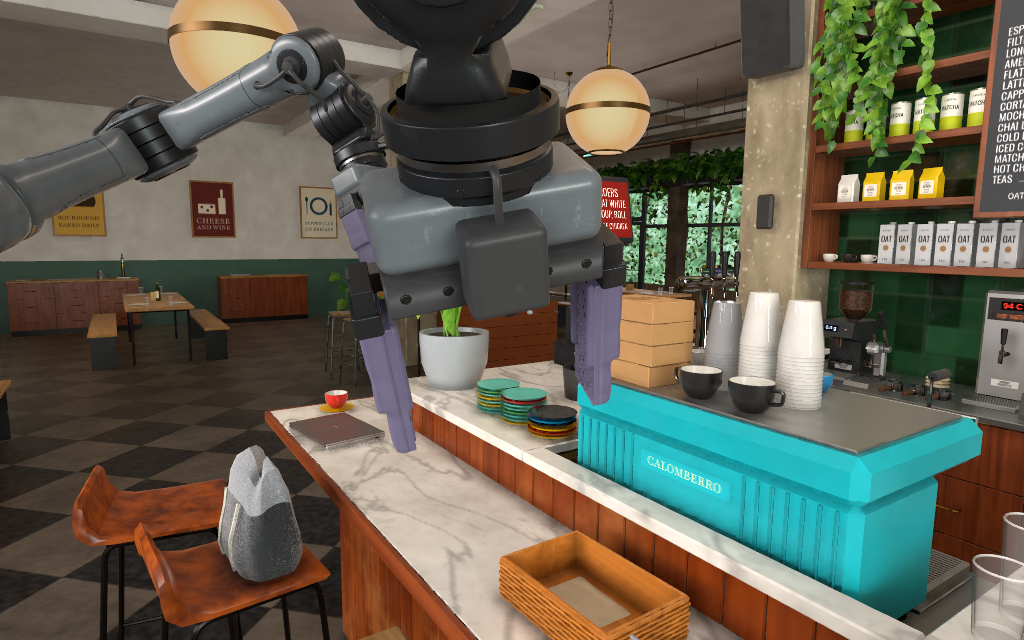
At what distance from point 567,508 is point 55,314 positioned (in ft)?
37.573

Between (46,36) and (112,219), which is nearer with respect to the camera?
(46,36)

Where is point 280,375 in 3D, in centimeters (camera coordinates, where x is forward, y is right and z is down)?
(727.6, -275.8, 66.1)

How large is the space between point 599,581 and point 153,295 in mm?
8887

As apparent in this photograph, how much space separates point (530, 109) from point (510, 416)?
5.508ft

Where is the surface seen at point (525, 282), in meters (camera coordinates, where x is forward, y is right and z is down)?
(0.235, 0.005, -0.014)

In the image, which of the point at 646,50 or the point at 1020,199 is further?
the point at 646,50

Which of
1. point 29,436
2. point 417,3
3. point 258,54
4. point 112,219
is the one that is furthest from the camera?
point 112,219

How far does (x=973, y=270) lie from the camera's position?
2771 millimetres

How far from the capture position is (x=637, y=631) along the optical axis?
40.06 inches

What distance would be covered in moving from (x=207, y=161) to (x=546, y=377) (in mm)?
11209

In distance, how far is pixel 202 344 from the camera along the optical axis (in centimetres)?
933.2

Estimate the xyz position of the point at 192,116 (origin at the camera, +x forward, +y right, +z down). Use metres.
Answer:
(0.833, -0.436, -0.277)

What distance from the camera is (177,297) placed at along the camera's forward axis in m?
8.907

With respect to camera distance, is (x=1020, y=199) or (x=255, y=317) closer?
(x=1020, y=199)

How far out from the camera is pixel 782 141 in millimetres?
3457

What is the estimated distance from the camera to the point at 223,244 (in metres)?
11.821

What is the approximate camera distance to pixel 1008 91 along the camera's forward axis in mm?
2595

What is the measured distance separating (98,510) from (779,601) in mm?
1910

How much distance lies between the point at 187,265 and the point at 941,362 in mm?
11871

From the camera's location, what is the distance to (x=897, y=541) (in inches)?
42.24

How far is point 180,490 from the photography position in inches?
83.66

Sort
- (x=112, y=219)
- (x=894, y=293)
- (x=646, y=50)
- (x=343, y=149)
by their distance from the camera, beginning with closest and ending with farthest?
(x=343, y=149), (x=894, y=293), (x=646, y=50), (x=112, y=219)
